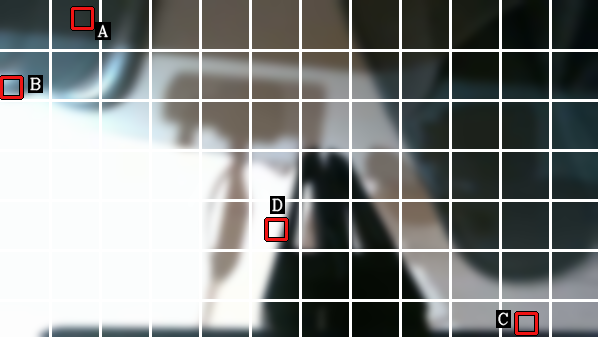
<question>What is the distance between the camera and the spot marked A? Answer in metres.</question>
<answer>About 0.220 m</answer>
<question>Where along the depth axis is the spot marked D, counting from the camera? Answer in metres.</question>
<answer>About 0.280 m</answer>
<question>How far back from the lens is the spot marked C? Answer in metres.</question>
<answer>About 0.237 m</answer>
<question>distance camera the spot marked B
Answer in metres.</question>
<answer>About 0.253 m</answer>
